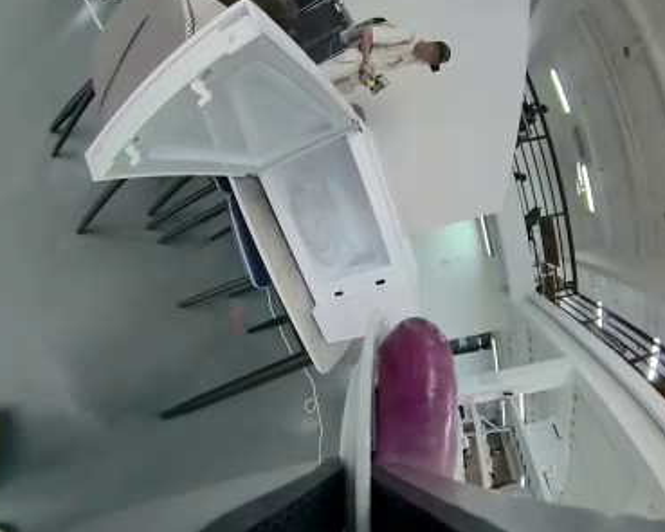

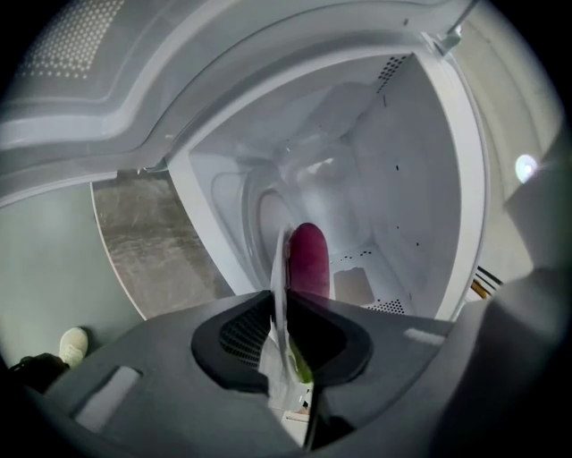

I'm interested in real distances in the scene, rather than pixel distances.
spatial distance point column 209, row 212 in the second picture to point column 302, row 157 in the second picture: 0.27 m
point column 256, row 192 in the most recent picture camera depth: 0.17 m
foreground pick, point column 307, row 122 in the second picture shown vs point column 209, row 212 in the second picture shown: point column 209, row 212 in the second picture shown
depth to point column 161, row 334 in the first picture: 0.98 m
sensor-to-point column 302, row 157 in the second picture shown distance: 0.30 m
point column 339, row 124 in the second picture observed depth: 0.19 m
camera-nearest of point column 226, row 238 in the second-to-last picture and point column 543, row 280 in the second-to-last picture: point column 226, row 238 in the second-to-last picture
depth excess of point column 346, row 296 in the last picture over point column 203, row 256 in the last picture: 0.10 m
